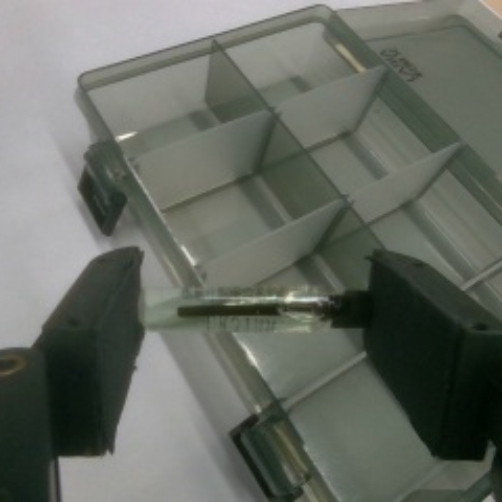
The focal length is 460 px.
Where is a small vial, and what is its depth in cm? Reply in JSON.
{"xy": [180, 308], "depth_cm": 8.8}
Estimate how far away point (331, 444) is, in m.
0.165
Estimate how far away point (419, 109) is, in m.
0.200
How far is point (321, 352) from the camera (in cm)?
18.1
